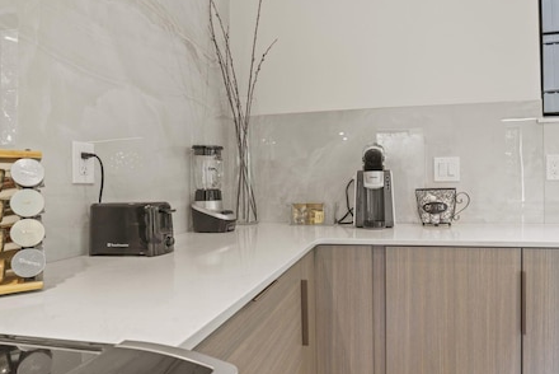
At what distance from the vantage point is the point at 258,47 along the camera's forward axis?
232 centimetres

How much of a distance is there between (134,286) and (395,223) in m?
1.48

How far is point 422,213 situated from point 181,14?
1368 millimetres

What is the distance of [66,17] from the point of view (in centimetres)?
122

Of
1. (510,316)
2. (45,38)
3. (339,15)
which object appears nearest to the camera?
(45,38)

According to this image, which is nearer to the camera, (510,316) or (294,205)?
(510,316)

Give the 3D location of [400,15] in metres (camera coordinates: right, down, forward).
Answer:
(0.59, -0.83, 2.09)

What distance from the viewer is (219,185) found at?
2019 millimetres

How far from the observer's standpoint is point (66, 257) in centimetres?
121

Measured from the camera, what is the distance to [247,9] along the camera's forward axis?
2.35 metres

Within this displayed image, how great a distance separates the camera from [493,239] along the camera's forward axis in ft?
4.73

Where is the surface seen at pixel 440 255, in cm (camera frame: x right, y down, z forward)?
(57, 24, 149)

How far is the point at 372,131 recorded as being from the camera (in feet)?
6.91

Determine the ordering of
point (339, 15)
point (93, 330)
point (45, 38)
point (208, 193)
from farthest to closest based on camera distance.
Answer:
point (339, 15) → point (208, 193) → point (45, 38) → point (93, 330)

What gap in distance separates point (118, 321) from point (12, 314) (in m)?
0.19

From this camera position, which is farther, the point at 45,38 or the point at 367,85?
the point at 367,85

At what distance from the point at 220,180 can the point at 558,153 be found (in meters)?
1.55

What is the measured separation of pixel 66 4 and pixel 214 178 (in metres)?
0.92

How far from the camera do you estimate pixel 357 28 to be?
84.6 inches

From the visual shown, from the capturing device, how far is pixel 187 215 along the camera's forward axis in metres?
1.89

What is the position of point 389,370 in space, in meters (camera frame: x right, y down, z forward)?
(0.40, 0.67, 1.54)

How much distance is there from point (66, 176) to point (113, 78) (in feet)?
1.23

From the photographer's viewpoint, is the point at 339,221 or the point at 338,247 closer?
the point at 338,247
